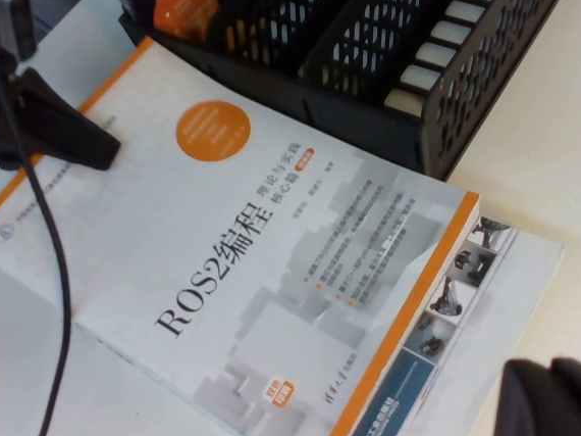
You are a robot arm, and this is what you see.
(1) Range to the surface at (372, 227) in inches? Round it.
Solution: 14
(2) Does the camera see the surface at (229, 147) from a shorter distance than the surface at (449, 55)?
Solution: Yes.
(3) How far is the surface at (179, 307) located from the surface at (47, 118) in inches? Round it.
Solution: 5
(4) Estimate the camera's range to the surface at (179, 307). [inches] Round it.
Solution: 15
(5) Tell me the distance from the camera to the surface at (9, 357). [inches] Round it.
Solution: 17
